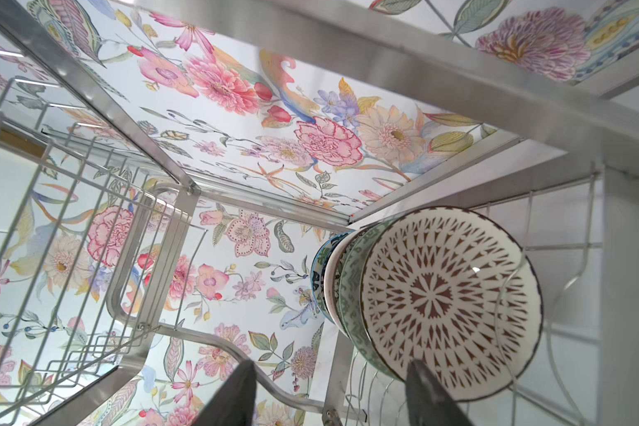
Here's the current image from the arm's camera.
> distance from camera to the dish rack at (x=629, y=152)?
approx. 10.8 centimeters
> In this wrist-cam shot, is the dish rack at (x=629, y=152) right of the fingers?
yes
